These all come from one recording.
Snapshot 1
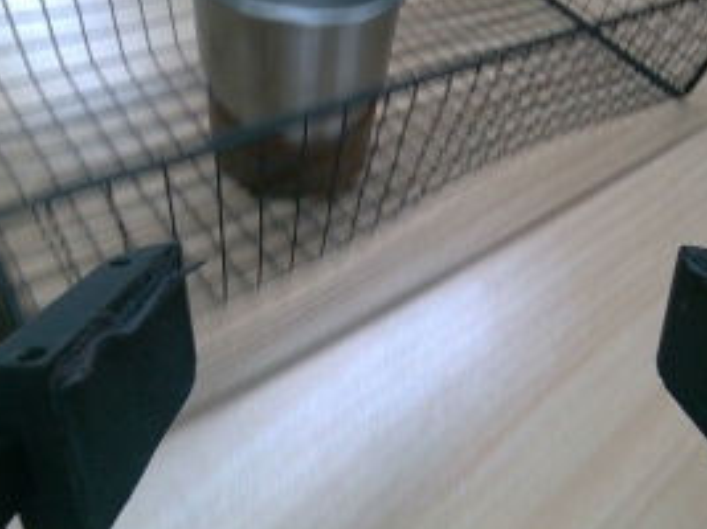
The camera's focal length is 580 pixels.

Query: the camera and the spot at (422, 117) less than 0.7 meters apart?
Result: Yes
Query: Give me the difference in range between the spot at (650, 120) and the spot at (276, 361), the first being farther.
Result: 0.119 meters
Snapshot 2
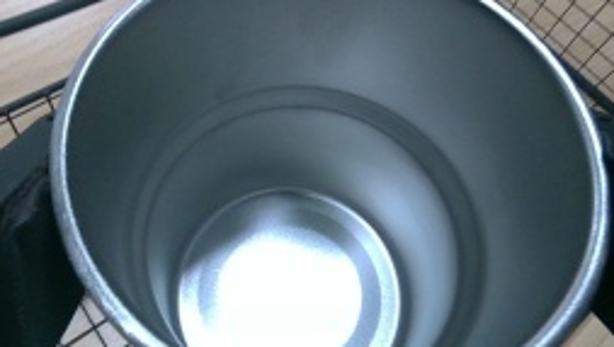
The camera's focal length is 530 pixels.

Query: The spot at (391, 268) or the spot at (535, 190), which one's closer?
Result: The spot at (535, 190)
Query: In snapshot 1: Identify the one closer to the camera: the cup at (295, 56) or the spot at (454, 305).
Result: The cup at (295, 56)
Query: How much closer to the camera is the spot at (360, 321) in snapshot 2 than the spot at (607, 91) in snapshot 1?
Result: 0.210 meters
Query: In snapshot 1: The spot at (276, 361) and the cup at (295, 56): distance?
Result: 0.102 meters
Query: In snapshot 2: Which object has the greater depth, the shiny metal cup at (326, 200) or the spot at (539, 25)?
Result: The spot at (539, 25)
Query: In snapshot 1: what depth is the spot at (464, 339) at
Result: 0.215 meters
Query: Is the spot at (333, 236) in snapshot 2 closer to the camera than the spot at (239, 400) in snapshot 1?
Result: Yes
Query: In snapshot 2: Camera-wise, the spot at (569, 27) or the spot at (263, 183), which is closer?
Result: The spot at (263, 183)
